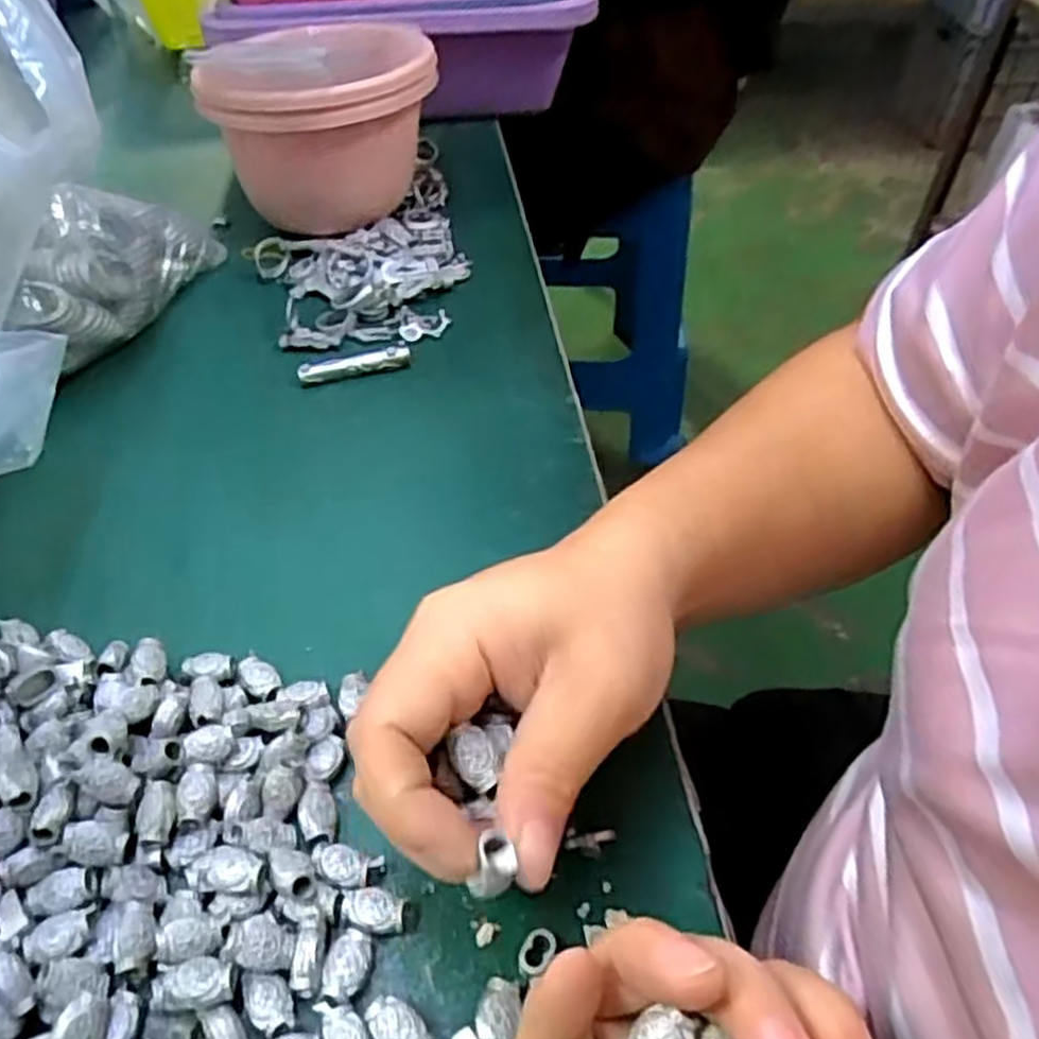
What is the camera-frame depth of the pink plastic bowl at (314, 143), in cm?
53.4
